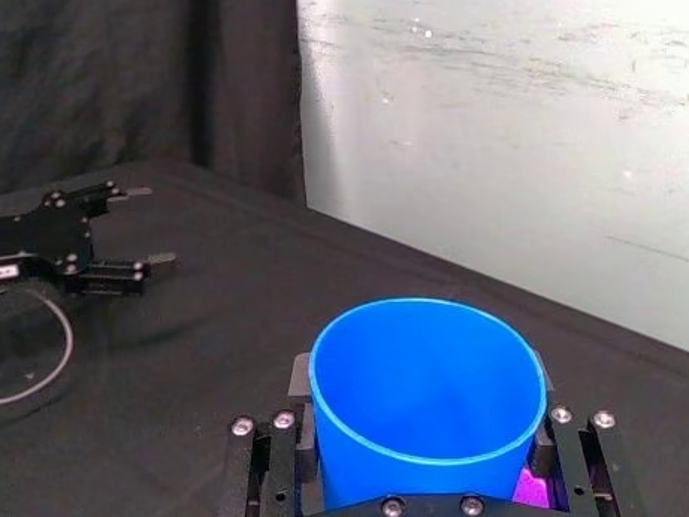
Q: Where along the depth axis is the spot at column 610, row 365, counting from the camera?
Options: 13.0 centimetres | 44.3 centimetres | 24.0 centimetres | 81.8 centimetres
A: 44.3 centimetres
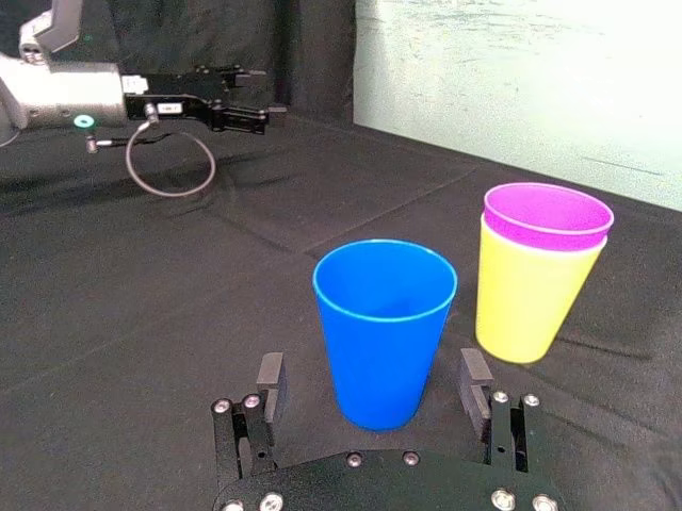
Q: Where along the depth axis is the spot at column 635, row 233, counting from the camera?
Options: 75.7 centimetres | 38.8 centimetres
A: 38.8 centimetres
